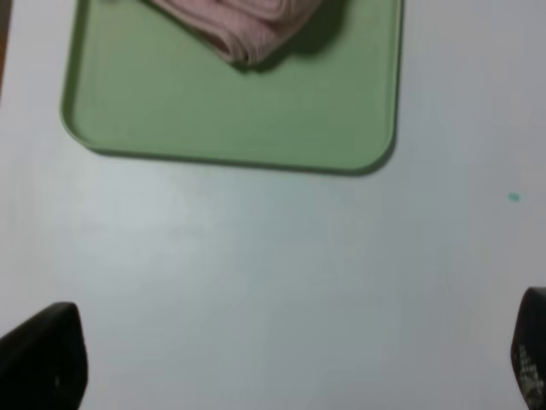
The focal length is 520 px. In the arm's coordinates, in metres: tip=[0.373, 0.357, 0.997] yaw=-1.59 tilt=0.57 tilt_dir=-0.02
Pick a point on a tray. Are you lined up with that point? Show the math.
Tray: pixel (229, 111)
Spot straight below the gripper: (280, 309)
Error right in the image ≈ -0.038 m
Error up in the image ≈ 0.152 m
Image right, in the arm's axes = (cos(yaw), sin(yaw)) = (cos(-1.59), sin(-1.59)) = (-0.019, -1.000)
Image up, in the arm's axes = (-sin(yaw), cos(yaw)) = (1.000, -0.019)
Move = error right × image right + error up × image up = -0.038 × (-0.019, -1.000) + 0.152 × (1.000, -0.019) = (0.153, 0.035) m
Target = tip + move = (0.373, 0.357) + (0.153, 0.035) = (0.526, 0.392) m
Distance to move = √(0.153² + 0.035²) = 0.157 m
Lined up (within 0.02 m)? 0.157 ≥ 0.02, so no
